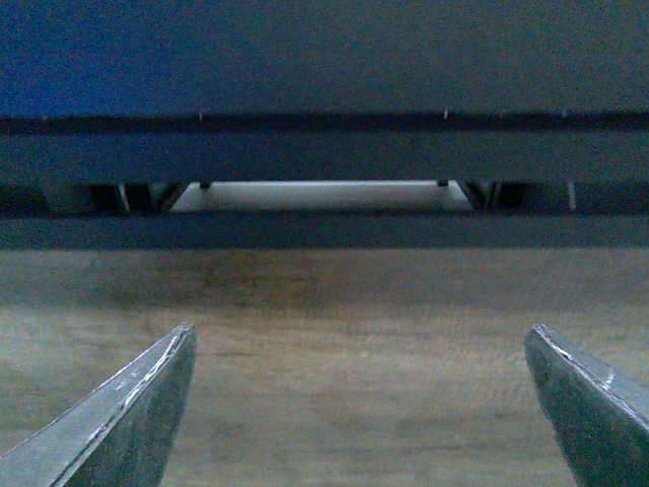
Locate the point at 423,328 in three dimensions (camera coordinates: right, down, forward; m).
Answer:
(0.062, 0.050, 0.254)

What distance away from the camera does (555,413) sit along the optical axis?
8.9 cm

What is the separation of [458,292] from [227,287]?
0.454 ft

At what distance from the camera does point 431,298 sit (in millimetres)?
244

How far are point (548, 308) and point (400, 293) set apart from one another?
0.09 metres

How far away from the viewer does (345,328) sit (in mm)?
256

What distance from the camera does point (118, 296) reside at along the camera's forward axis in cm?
24.6

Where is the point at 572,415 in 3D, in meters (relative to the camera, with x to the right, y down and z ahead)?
(0.052, 0.035, 0.084)

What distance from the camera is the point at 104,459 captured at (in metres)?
0.07

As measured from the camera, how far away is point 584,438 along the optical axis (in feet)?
0.26

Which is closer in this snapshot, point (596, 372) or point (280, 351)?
point (596, 372)

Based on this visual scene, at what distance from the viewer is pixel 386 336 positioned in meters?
0.26

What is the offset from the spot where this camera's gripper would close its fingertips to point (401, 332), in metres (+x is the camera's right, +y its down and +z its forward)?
(0.041, 0.031, 0.156)

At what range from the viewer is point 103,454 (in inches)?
2.58

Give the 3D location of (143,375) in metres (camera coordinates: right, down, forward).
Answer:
(-0.035, 0.025, 0.078)

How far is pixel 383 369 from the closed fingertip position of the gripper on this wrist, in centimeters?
18.5

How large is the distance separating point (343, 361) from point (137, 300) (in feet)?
0.45

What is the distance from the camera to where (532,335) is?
0.10 meters

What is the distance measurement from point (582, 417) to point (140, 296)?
0.23m

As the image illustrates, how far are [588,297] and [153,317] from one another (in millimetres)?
266

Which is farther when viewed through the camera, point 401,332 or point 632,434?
point 401,332

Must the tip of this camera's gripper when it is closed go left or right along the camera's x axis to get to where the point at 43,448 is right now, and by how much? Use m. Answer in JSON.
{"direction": "left", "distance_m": 0.051}

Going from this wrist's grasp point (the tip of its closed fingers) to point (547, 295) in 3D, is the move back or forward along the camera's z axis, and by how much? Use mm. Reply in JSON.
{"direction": "forward", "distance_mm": 140}

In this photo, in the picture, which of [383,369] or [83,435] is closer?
[83,435]
